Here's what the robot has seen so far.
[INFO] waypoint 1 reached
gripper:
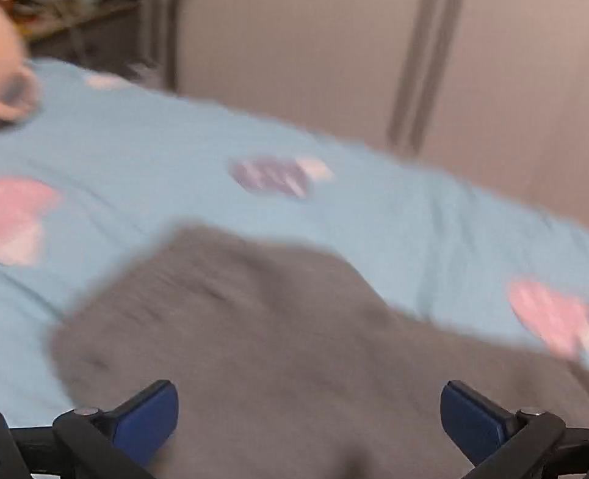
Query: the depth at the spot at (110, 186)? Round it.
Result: 0.42m
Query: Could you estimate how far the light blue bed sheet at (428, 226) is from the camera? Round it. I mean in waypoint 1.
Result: 0.43m
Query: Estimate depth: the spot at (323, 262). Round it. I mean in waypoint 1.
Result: 0.30m
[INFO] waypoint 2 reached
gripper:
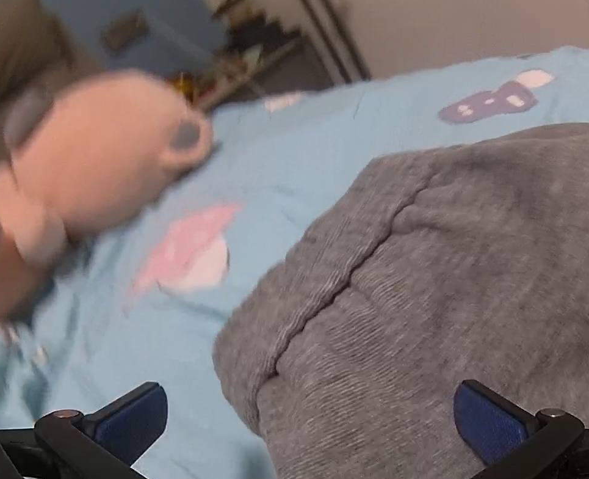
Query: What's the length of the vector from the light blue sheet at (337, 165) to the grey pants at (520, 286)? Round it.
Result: 0.24m
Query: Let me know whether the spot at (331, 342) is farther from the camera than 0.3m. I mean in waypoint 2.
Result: No
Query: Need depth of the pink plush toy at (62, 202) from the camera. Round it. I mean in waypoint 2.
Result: 0.50m
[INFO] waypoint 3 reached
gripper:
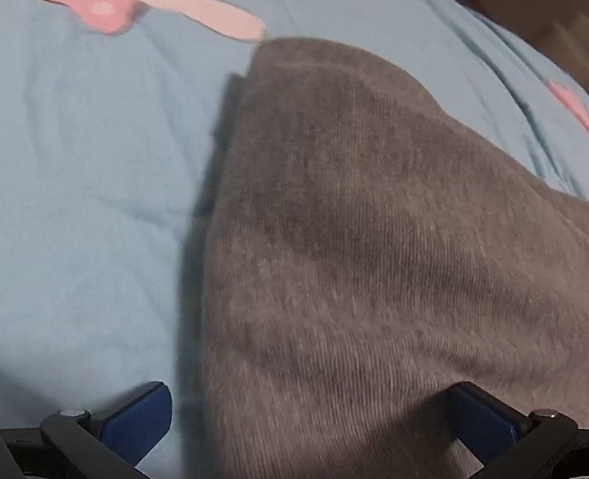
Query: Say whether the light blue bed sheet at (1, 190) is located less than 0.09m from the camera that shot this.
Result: No
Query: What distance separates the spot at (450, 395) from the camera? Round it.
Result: 0.13m
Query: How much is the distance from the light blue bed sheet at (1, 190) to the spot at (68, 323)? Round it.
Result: 0.06m
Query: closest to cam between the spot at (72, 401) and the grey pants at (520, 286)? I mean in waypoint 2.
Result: The grey pants at (520, 286)
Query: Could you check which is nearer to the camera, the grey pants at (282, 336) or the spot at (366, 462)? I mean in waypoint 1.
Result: The spot at (366, 462)
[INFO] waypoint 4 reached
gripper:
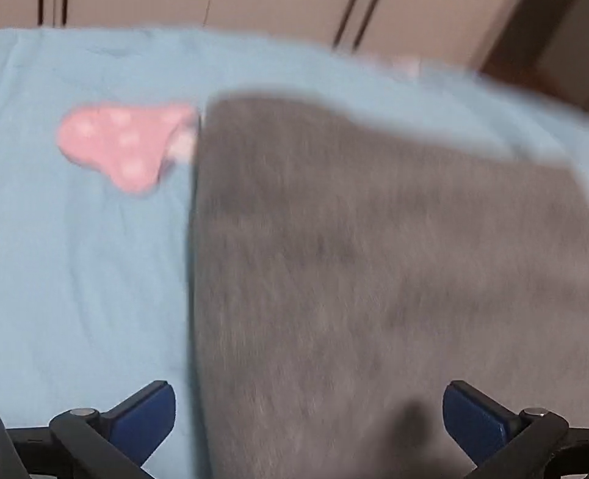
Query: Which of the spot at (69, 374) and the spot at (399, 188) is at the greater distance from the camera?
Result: The spot at (399, 188)
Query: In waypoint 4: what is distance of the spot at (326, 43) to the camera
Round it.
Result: 1.26m
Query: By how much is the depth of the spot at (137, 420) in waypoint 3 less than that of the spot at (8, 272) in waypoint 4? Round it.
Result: 0.09m
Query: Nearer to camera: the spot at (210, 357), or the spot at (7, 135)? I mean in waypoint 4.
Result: The spot at (210, 357)
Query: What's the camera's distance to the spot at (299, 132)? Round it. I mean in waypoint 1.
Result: 0.56m
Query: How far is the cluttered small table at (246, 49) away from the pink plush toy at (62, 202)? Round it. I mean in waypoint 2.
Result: 0.89m
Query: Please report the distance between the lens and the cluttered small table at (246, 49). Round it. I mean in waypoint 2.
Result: 1.23m
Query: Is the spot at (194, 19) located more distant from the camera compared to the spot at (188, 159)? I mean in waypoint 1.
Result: Yes
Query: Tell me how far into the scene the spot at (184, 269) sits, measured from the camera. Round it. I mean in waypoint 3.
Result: 0.17m
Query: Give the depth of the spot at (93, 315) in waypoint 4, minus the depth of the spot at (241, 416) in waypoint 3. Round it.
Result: 0.08m
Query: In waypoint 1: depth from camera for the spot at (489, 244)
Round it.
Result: 0.43m
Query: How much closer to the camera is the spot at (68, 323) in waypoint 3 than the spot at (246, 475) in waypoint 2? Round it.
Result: 0.04m
